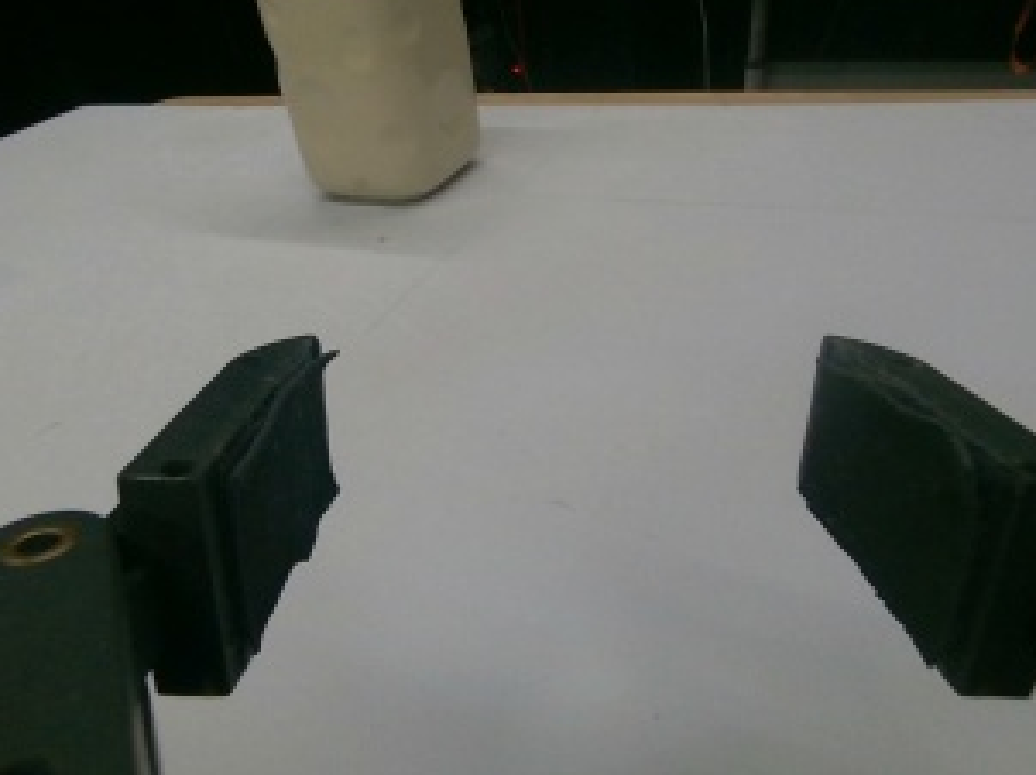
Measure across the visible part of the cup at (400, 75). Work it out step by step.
Physical span ≈ 9.4 cm
Endpoints: (285, 95), (468, 64)
Apparent span = √((468 − 285)² + (95 − 64)²) = 186 px
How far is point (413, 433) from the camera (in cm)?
23.3
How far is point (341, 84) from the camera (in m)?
0.354
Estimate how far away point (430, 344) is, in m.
0.274
